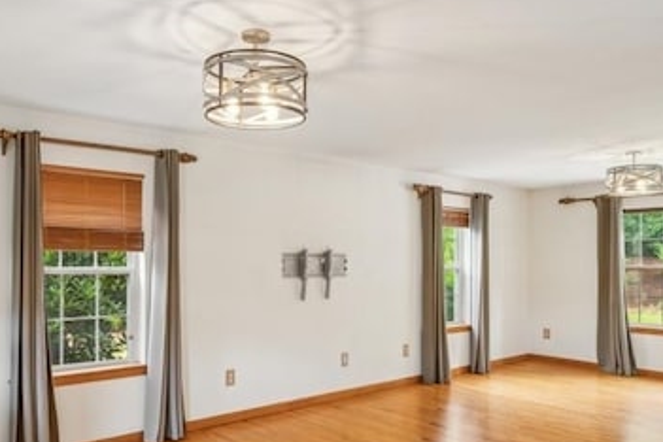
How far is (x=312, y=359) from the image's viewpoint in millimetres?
5542

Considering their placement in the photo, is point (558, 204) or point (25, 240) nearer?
point (25, 240)

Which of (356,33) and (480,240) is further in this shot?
(480,240)

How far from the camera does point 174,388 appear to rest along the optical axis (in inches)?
169

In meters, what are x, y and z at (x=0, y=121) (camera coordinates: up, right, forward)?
(0.64, -2.14, 3.74)

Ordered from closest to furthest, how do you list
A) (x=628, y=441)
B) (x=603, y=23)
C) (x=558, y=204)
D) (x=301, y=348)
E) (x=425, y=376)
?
(x=603, y=23)
(x=628, y=441)
(x=301, y=348)
(x=425, y=376)
(x=558, y=204)

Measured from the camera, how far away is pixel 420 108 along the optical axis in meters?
3.96

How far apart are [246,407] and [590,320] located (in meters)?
4.87

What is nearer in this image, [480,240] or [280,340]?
[280,340]

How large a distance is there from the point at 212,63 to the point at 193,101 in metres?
1.25

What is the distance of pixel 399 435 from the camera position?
4583mm

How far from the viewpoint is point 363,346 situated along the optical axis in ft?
19.9

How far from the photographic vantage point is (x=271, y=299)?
5196 mm

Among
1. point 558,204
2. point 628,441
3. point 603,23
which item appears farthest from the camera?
point 558,204

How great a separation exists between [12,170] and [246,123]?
6.42 feet

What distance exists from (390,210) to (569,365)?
11.2ft

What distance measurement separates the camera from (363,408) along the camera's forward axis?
5406mm

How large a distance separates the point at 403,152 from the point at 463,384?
9.13 feet

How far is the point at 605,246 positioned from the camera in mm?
7410

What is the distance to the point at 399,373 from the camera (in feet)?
21.0

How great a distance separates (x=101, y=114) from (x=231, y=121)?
1.74 metres

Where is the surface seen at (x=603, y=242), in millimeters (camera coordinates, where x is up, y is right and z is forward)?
(-288, 3293, 7432)

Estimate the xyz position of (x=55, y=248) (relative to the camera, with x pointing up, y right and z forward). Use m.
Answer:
(-0.19, -1.89, 3.91)
